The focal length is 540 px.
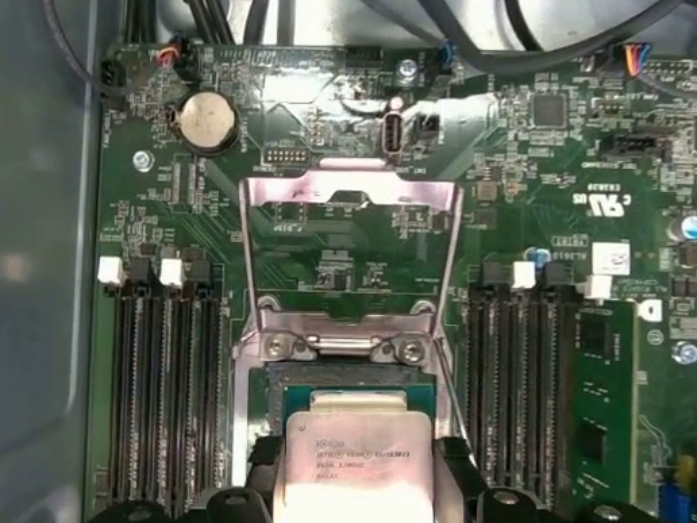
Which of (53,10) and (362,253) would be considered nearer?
(53,10)

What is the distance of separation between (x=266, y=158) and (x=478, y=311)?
0.303 feet

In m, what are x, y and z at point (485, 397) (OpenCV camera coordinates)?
(0.048, 0.047, 0.189)

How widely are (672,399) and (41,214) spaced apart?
0.22 metres

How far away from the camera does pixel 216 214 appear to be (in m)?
0.19

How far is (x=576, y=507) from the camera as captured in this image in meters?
0.18

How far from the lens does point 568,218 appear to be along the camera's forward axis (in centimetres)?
19.4

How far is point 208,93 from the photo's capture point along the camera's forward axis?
0.610ft

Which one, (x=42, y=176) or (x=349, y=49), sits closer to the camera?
(x=42, y=176)

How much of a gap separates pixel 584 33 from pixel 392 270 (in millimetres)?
121

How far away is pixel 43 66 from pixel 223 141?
0.193 feet

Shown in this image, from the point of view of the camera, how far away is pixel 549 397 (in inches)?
7.39

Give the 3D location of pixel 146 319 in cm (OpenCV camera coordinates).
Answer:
(-7.1, 2.0, 18.5)

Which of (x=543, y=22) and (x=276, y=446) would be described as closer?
(x=276, y=446)

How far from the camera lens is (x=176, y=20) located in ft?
0.68

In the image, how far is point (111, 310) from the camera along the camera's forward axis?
0.19m

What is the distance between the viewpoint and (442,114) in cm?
19.4

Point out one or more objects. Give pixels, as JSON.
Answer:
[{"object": "cpu cover", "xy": [353, 188]}]
